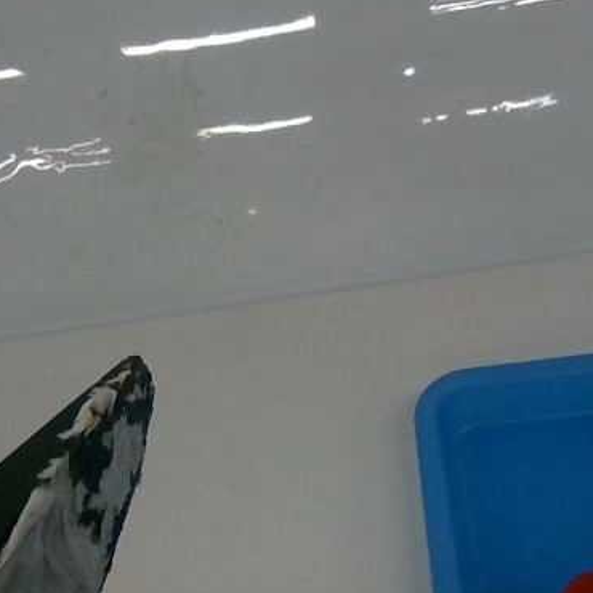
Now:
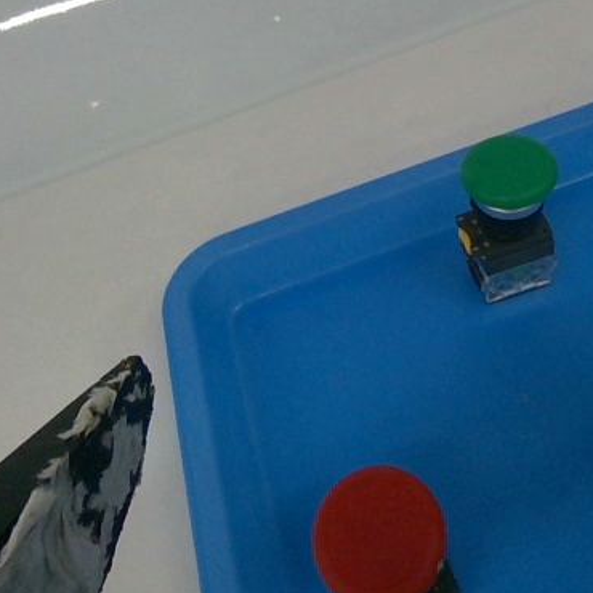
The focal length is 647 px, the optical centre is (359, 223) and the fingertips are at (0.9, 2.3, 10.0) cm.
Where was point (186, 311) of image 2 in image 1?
[435, 422]
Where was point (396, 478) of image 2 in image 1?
out of view
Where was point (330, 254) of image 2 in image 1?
[547, 404]
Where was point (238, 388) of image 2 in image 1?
[463, 494]
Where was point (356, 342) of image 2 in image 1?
[563, 481]
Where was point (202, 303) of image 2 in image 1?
[445, 419]
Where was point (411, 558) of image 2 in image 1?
out of view
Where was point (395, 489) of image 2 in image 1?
out of view
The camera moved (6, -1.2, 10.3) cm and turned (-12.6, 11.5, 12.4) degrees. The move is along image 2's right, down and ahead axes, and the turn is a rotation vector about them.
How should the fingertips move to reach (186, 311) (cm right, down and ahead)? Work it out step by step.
Same point in image 1: (435, 422)
Lens distortion: small
Without the rotation = (435, 422) rotated by (12.6, -11.5, -12.4) degrees = (329, 268)
Disparity in x = 329 − 186 = 143 px
Pixels from centre = 329 − 359 = -30 px
Depth = (focal length × move right − pixels from centre × move ahead) ÷ disparity = (647 × 6 − (-30) × 10.3) ÷ 143 = (3882 − (-309)) ÷ 143 = 4191 ÷ 143 = 29.3 cm
Right of the camera = (x − centre x) × depth ÷ focal length = (186 − 359) × 29.3 ÷ 647 = -7.8 cm
Down from the camera = (y − centre y) × depth ÷ focal length = (311 − 223) × 29.3 ÷ 647 = 4.0 cm
From the fingertips = (right, down, depth) − fingertips = (-7.8, 4.0, 29.3) − (0.9, 2.3, 10.0) = (-8.7, 1.7, 19.3) cm
If I closed now, would that point be between the fingertips? no
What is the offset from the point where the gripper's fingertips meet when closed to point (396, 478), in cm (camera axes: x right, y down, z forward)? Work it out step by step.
Same point in image 1: out of view, so can't triangulate
Depth by eye ≈ 18.5 cm
Right of the camera = (x − centre x) × depth ÷ focal length = (396 − 359) × 18.5 ÷ 647 = 1.1 cm
Down from the camera = (y − centre y) × depth ÷ focal length = (478 − 223) × 18.5 ÷ 647 = 7.3 cm
From the fingertips = (right, down, depth) − fingertips = (1.1, 7.3, 18.5) − (0.9, 2.3, 10.0) = (0.2, 5.0, 8.5) cm
If I closed now, would that point be between the fingertips? no
